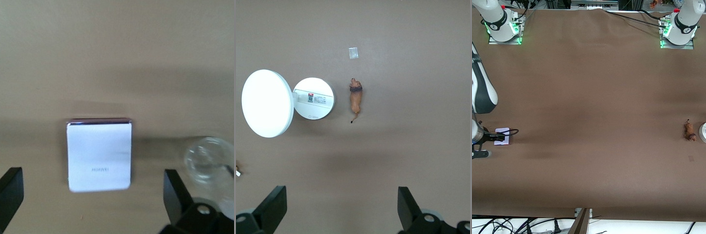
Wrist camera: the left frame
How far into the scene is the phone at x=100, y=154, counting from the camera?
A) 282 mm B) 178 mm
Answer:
A)
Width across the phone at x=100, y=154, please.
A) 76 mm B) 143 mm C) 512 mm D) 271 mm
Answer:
A)
